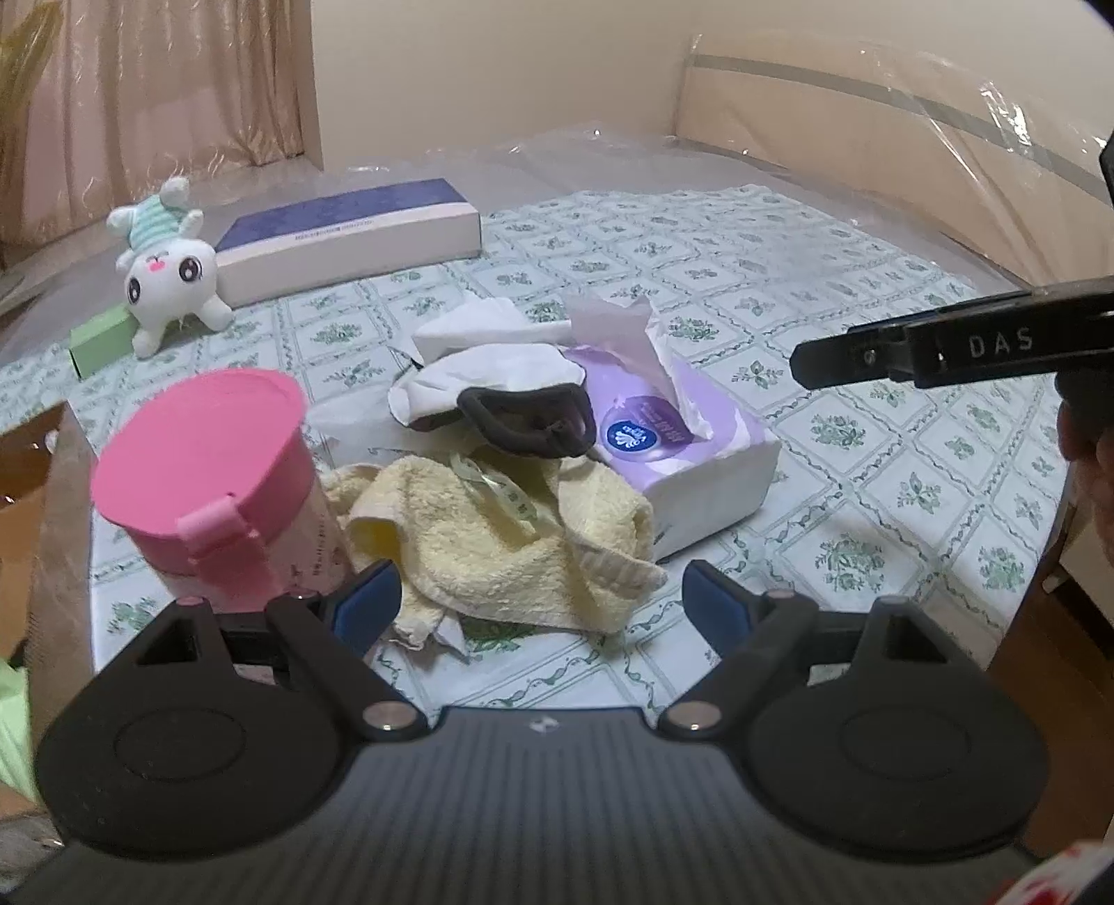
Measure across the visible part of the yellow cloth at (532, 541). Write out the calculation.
True size ≈ 13.0 cm
Endpoints: (352, 556), (652, 532)
Size in the image = sqrt((652 - 352)^2 + (556 - 532)^2) = 301 px
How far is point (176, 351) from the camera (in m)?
0.469
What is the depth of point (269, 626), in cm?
7.6
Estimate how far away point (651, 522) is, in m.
0.216
